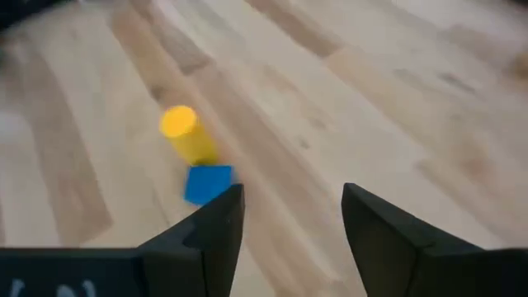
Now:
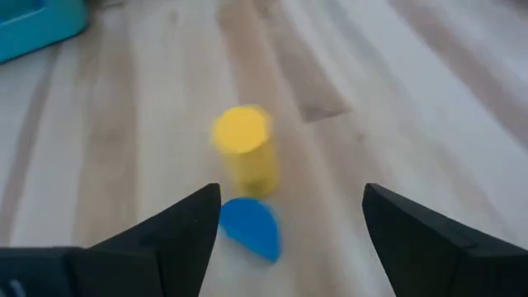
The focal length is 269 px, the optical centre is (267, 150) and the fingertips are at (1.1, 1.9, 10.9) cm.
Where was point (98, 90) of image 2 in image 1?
[29, 100]
